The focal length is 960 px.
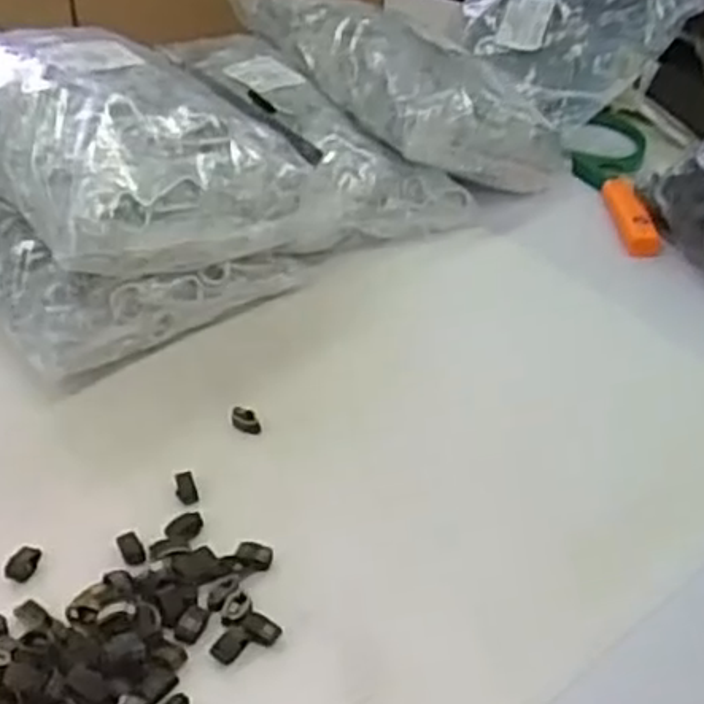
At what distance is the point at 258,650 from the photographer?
17.01 inches

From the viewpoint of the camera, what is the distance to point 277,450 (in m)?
0.53

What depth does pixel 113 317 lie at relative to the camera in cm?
56.7

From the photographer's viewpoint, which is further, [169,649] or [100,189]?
[100,189]

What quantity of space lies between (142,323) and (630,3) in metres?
0.50

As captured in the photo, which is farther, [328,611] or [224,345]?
[224,345]

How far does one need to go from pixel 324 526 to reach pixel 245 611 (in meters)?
0.06

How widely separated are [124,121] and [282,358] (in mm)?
156

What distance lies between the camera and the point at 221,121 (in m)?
0.58

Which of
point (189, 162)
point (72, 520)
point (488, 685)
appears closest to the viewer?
point (488, 685)

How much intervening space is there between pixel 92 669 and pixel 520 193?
1.565 ft

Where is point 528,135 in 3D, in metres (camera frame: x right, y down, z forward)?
(0.130, -0.155, 0.727)

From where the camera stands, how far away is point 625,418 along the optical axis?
52.8 centimetres

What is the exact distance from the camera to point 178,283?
1.918ft

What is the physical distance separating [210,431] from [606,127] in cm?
47.3

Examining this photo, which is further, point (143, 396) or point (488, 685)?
point (143, 396)

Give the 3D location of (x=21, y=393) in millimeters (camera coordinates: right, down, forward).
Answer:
(-191, 26, 570)

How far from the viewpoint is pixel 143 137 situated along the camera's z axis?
553 mm

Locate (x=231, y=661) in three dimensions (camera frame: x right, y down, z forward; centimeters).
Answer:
(-5.5, 14.1, 42.7)

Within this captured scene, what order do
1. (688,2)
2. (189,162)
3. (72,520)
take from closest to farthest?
(72,520) < (189,162) < (688,2)

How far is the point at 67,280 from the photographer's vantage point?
0.56 metres

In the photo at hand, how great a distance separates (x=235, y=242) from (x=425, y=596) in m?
0.24

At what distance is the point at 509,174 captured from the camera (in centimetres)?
72.5
